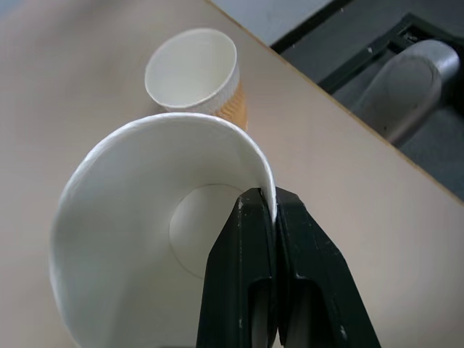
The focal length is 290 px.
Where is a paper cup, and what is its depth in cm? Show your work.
Position in the image: (192, 75)
Edge pixels: (150, 60), (240, 82)
Size in pixels = √((240 − 150)² + (82 − 60)²) = 93 px
Physical size ≈ 7.3 cm
Distance = focal length × physical size / size in pixels = 290 × 7.3 / 93 = 22.8 cm
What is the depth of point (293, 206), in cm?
7.5
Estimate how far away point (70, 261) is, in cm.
8.7
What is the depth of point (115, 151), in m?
0.086
